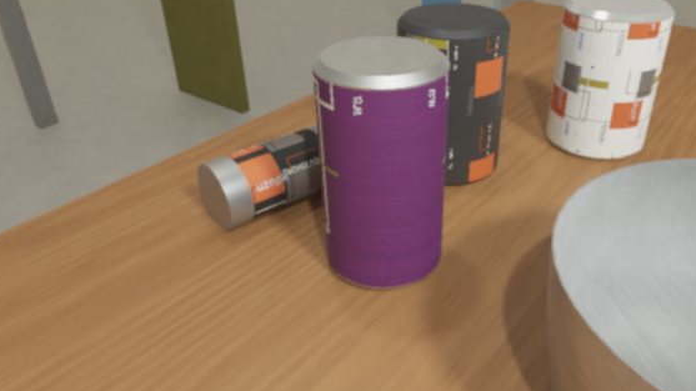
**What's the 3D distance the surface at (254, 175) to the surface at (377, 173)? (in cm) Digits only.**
10.8

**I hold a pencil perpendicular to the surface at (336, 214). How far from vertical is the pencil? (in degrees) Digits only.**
90

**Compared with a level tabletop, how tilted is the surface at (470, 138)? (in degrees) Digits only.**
90

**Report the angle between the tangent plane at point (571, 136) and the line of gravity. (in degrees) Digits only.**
0

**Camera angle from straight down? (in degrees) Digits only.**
58

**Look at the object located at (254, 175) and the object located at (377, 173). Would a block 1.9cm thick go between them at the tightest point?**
yep

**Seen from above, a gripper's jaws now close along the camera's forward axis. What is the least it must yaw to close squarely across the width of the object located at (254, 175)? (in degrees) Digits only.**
37

